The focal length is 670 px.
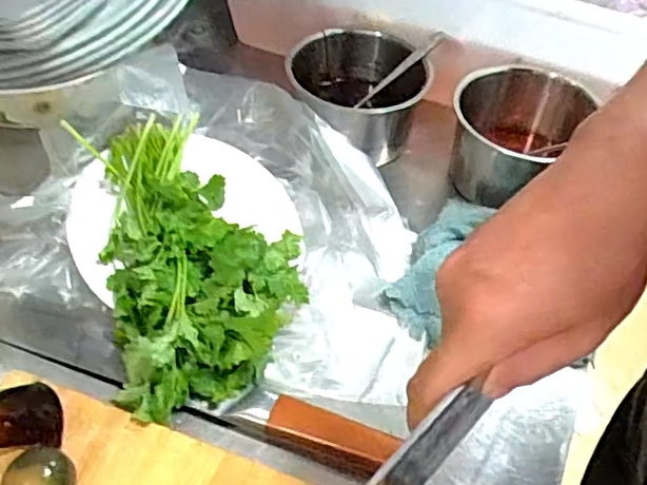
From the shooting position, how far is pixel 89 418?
426 millimetres

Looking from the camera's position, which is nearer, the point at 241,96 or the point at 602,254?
the point at 602,254

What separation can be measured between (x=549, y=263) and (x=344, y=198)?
1.052 ft

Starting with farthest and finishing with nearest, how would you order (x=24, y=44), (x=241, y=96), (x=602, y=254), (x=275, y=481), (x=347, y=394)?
(x=241, y=96) → (x=24, y=44) → (x=347, y=394) → (x=275, y=481) → (x=602, y=254)

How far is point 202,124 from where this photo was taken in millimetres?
640

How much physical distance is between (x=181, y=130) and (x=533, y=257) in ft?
1.427

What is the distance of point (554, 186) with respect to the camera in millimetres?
276

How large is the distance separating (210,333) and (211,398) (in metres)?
0.043

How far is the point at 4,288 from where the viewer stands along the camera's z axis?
50.9cm

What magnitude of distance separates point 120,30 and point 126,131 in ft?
0.296

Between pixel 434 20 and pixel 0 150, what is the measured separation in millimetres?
412

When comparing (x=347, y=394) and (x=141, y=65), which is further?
(x=141, y=65)

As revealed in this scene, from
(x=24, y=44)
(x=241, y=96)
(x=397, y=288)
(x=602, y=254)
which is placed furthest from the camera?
(x=241, y=96)

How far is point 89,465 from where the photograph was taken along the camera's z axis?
1.334 ft

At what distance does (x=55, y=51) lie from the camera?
1.940 ft

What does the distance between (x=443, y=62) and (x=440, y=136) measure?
0.086 meters

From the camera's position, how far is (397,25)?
641 mm

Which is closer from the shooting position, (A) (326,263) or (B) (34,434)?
(B) (34,434)

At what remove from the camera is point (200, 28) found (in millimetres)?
802

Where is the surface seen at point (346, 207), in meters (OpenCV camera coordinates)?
(0.020, -0.031, 0.577)

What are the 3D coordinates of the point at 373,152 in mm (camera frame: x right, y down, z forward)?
(49, -88, 653)

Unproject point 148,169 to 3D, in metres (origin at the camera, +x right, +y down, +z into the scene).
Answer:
(-0.151, -0.063, 0.574)

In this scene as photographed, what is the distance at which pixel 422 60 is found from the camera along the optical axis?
0.626 metres
